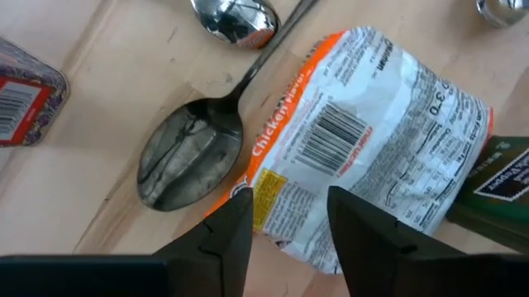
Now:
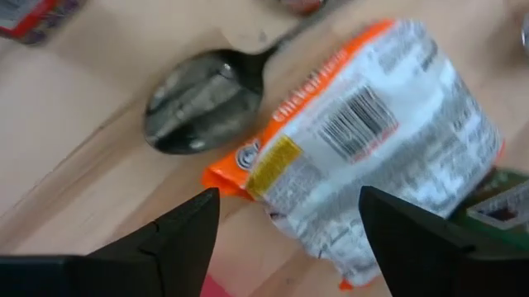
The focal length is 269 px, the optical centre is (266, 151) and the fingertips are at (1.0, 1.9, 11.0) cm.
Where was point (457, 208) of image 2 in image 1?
[460, 191]
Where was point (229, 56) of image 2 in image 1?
[201, 105]
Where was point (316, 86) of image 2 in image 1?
[284, 113]
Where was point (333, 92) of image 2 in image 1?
[300, 116]
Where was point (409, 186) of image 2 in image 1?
[405, 182]
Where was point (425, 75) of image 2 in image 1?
[384, 75]
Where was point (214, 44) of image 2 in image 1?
[187, 97]
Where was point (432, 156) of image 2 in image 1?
[419, 147]
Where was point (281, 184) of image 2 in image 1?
[276, 214]
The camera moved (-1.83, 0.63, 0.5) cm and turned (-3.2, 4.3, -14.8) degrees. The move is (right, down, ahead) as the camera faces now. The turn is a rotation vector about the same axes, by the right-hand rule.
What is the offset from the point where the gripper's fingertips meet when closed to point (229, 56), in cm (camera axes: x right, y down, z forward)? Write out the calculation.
Same point in image 1: (201, 105)
Lens distortion: small
Corrected for the turn = (201, 105) rotated by (3.2, -4.3, 14.8) degrees = (195, 70)
Shift in x = 195 − 229 = -34 px
Pixels from centre = 195 − 266 = -71 px
Depth = (focal length × move right − pixels from centre × move ahead) / shift = (269 × (-1.83) − (-71) × 0.5) / (-34) = (-492.27 − (-35.5)) / (-34) = -456.77 / (-34) = 13.4 cm
Right of the camera = (x − centre x) × depth / focal length = (229 − 266) × 13.4 / 269 = -1.8 cm
Down from the camera = (y − centre y) × depth / focal length = (56 − 151) × 13.4 / 269 = -4.7 cm
From the fingertips = (right, down, depth) − fingertips = (-1.8, -4.7, 13.4) − (1.0, 1.9, 11.0) = (-2.8, -6.6, 2.4) cm
Would closing now pinch that exact spot? no
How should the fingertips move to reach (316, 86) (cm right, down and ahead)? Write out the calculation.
Same point in image 1: (284, 113)
Lens distortion: small
Corrected for the turn = (284, 113) rotated by (3.2, -4.3, 14.8) degrees = (275, 101)
Shift in x = 275 − 316 = -41 px
Pixels from centre = 275 − 266 = 9 px
Depth = (focal length × move right − pixels from centre × move ahead) / shift = (269 × (-1.83) − 9 × 0.5) / (-41) = (-492.27 − 4.5) / (-41) = -496.77 / (-41) = 12.1 cm
Right of the camera = (x − centre x) × depth / focal length = (316 − 266) × 12.1 / 269 = 2.2 cm
Down from the camera = (y − centre y) × depth / focal length = (86 − 151) × 12.1 / 269 = -2.9 cm
From the fingertips = (right, down, depth) − fingertips = (2.2, -2.9, 12.1) − (1.0, 1.9, 11.0) = (1.2, -4.8, 1.1) cm
Would closing now pinch that exact spot? no
